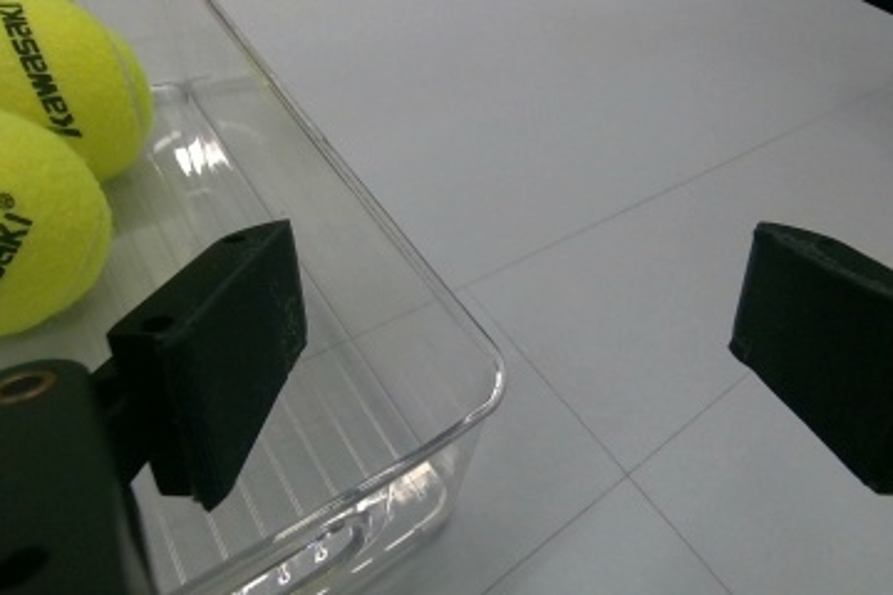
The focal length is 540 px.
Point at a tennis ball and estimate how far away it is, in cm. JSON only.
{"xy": [35, 209], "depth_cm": 13.8}
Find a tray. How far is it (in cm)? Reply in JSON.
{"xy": [306, 494], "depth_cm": 14.9}
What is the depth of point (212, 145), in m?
0.24
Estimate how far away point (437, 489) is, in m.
0.16
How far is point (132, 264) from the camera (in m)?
0.19
